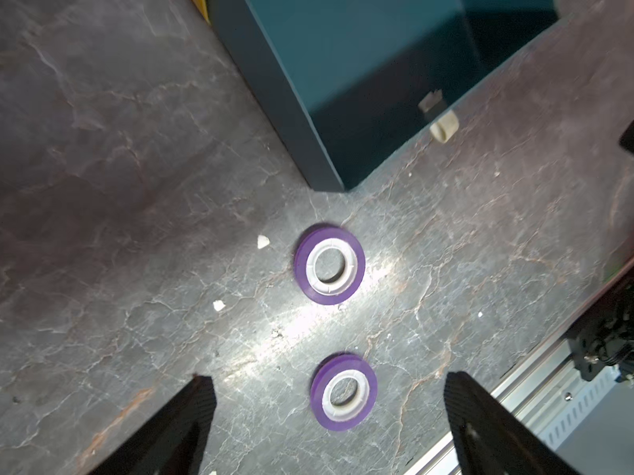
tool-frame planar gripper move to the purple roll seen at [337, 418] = Right 0.01 metres, then down 0.13 metres
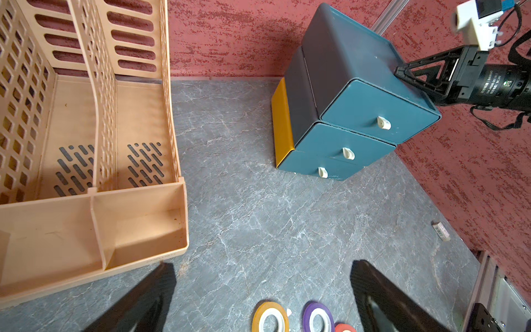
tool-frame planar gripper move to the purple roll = Right 0.08 metres, then down 0.24 metres
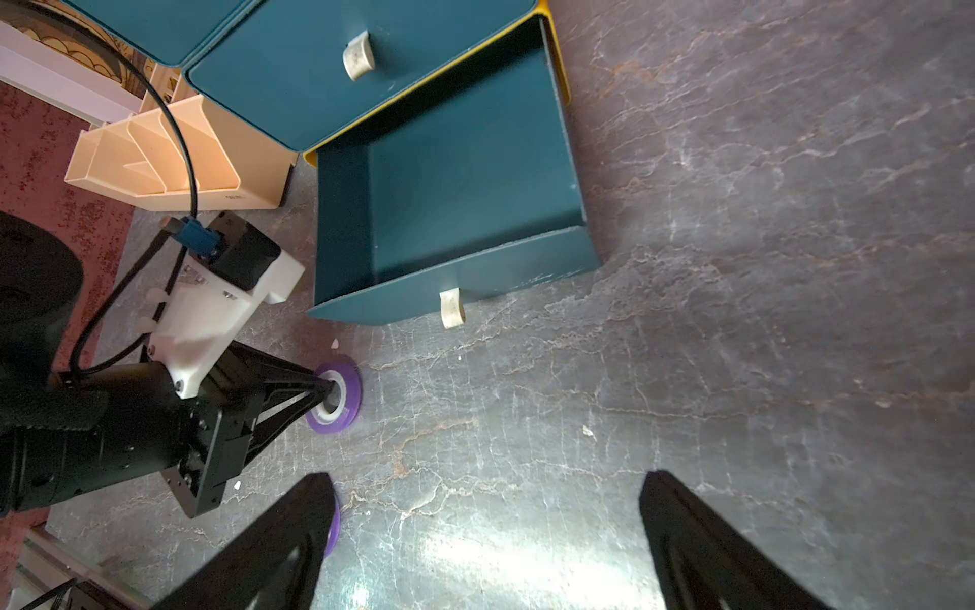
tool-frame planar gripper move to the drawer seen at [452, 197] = Left 0.03 metres, then up 0.03 metres
